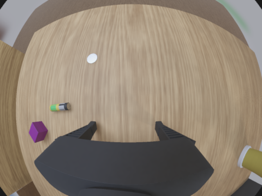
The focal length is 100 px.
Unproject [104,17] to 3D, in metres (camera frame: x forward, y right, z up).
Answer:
(0.187, -0.068, 0.210)

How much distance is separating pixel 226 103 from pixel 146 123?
21.6 cm

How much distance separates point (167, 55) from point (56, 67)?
246 mm

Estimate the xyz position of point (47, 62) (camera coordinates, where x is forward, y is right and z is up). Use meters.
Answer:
(0.176, -0.217, 0.091)

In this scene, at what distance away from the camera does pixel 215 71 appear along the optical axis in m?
0.17

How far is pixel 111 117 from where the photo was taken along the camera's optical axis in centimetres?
16.3

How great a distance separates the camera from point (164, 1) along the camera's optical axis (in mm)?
1315

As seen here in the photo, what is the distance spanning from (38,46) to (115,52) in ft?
0.93

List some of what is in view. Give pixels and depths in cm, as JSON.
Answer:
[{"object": "battery", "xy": [60, 107], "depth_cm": 15.1}, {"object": "block", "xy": [38, 131], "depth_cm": 13.0}, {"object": "coin", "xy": [92, 58], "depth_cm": 17.2}]

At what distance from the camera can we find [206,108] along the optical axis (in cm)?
16.3

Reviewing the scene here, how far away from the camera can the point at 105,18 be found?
186 mm

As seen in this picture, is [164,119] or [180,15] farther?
[180,15]

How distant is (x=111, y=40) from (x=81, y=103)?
0.14 m

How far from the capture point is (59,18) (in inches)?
51.23

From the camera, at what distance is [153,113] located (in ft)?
0.54

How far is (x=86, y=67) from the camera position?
0.17 m
